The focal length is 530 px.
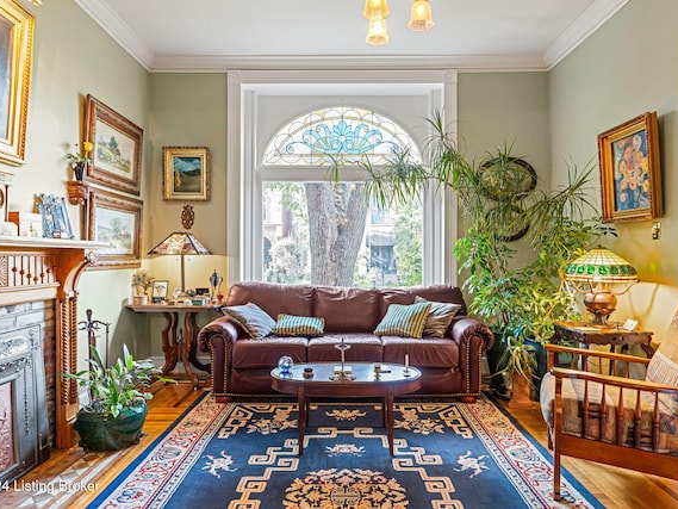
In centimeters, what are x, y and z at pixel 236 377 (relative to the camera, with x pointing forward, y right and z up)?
(413, -80, -95)

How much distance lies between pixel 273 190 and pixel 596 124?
3.03 meters

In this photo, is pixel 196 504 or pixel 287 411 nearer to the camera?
pixel 196 504

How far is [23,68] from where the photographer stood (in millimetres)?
3064

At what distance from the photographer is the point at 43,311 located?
3.10 meters

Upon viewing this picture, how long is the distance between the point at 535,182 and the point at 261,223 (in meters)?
2.73

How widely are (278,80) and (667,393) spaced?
4131 mm

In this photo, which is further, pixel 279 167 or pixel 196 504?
pixel 279 167

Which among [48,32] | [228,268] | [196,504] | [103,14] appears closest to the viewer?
[196,504]

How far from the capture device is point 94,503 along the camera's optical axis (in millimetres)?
2507

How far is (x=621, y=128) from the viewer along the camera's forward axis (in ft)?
11.9

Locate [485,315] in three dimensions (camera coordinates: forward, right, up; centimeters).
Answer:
(429, 119, -49)

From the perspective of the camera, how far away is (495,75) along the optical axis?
16.7 ft

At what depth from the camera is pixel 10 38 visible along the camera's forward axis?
9.69 ft

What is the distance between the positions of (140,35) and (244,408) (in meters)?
3.27

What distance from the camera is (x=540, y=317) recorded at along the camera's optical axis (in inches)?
155

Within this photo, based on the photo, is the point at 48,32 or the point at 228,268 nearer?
the point at 48,32

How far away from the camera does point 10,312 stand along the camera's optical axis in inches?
110

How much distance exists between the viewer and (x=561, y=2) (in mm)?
3958

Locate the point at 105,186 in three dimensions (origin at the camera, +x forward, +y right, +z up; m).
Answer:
(4.19, -1.83, 0.53)

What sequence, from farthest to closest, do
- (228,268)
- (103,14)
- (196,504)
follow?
1. (228,268)
2. (103,14)
3. (196,504)

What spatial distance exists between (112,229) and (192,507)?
2571 millimetres

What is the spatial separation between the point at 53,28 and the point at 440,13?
108 inches
